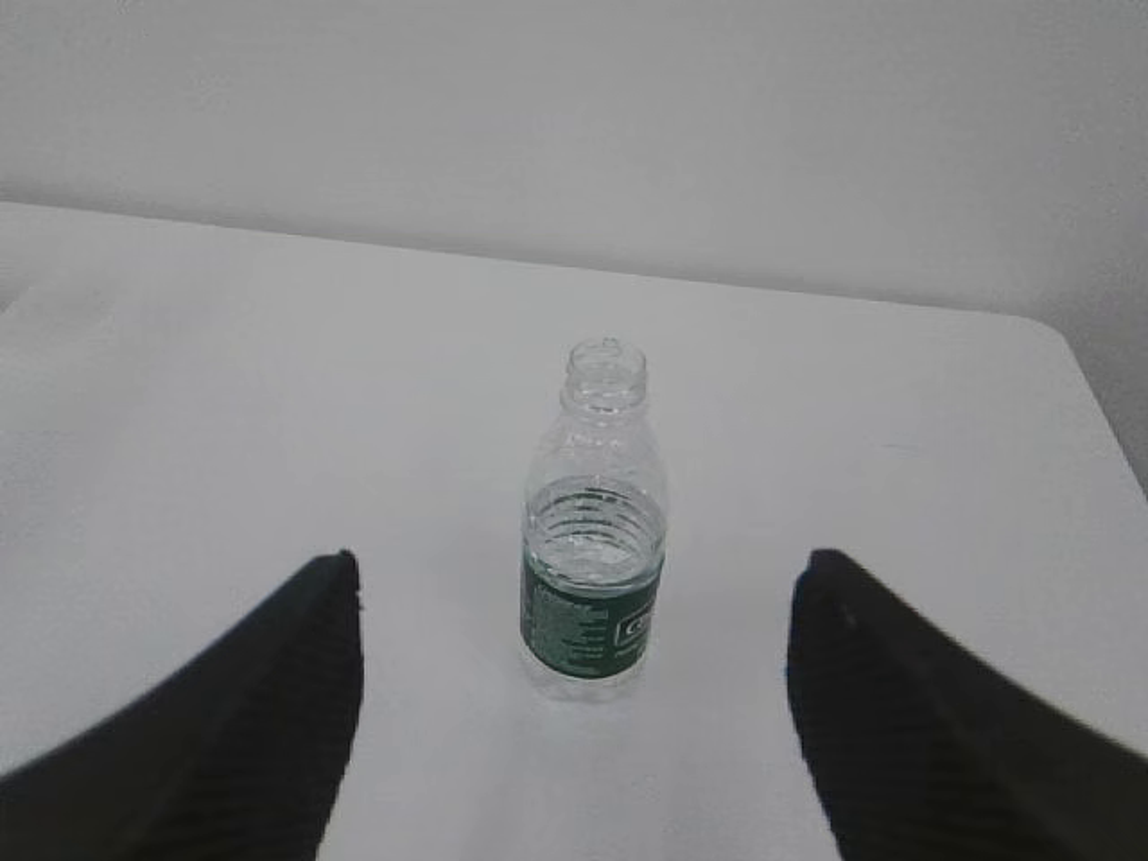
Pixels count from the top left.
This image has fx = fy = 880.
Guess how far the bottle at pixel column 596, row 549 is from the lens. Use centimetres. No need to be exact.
36 centimetres from the camera.
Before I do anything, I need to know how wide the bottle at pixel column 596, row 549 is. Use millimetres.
I'd say 58 millimetres.
